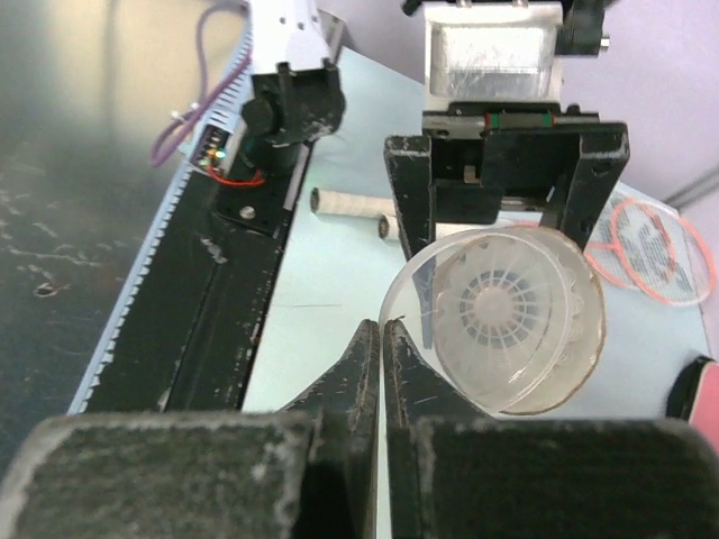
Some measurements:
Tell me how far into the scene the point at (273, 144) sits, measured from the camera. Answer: 499 mm
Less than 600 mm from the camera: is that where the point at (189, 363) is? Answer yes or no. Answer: yes
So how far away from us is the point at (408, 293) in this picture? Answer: 156 mm
